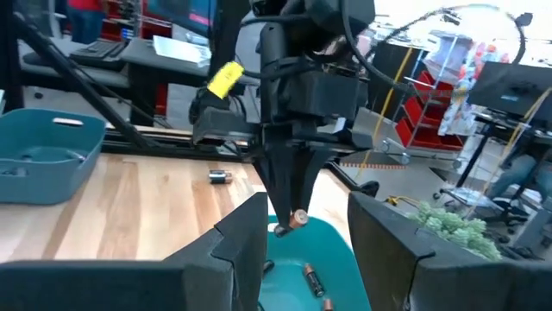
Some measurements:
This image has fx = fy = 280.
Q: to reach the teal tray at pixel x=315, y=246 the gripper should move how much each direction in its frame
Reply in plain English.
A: Approximately 1.7 in to the right, 8.7 in down and 10.0 in forward.
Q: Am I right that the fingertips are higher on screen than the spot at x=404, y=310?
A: Yes.
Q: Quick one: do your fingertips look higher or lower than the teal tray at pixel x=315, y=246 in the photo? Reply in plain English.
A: The fingertips are higher in the photo.
